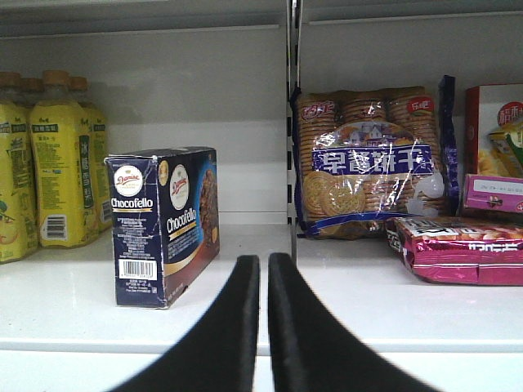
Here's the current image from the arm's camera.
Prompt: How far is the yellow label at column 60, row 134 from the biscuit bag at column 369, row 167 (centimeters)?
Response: Around 36.6 centimeters, point to point.

